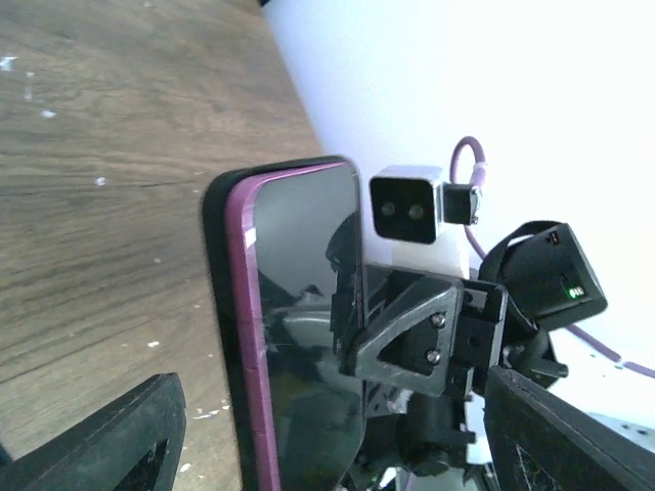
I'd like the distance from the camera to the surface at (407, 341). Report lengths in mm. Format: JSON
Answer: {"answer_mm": 223}
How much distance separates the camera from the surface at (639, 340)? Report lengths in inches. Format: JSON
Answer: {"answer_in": 25.3}
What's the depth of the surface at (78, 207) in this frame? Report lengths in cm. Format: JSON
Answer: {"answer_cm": 33.0}
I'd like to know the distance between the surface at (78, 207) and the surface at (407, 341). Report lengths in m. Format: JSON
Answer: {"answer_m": 0.288}
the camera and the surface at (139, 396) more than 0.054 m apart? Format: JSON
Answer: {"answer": true}
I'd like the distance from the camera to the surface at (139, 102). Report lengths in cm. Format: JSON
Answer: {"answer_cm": 42.4}
